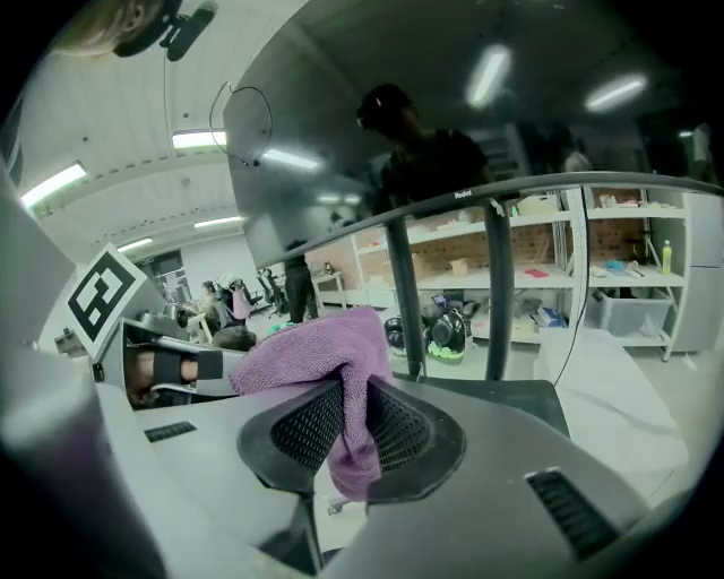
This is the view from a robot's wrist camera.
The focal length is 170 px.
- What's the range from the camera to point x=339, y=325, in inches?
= 4.4
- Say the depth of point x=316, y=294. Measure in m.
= 2.631
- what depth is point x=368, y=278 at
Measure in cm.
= 203.0
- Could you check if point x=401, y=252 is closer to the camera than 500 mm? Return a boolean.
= true
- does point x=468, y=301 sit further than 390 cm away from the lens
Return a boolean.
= false
